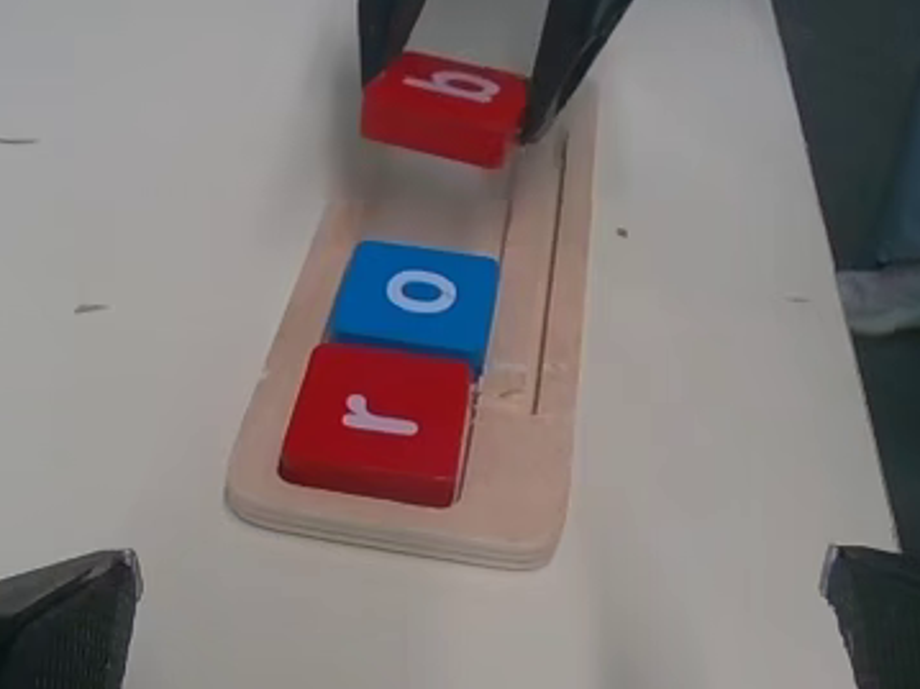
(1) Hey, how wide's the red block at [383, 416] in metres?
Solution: Around 0.032 metres.
